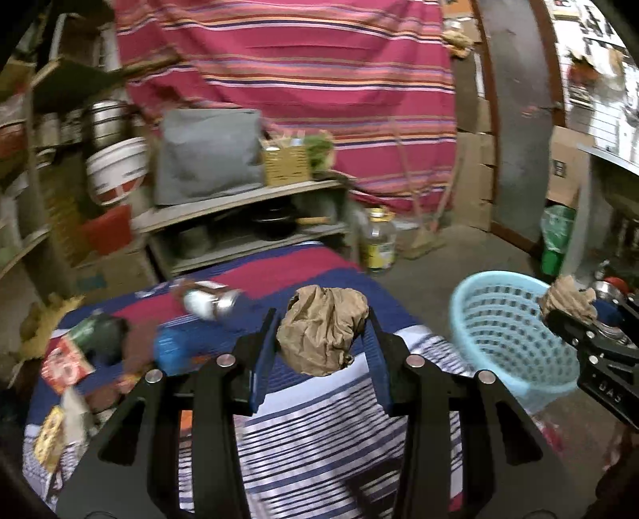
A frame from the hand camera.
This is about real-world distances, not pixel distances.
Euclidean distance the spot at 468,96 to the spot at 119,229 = 2040mm
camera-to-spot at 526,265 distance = 1104mm
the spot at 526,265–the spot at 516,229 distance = 298mm
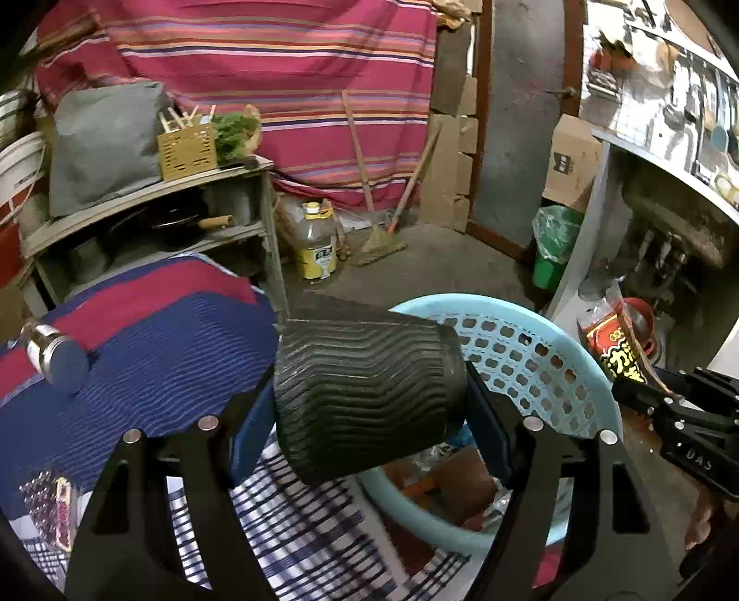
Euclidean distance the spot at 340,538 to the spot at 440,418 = 99mm
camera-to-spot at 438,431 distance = 95mm
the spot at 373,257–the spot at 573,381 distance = 1146mm
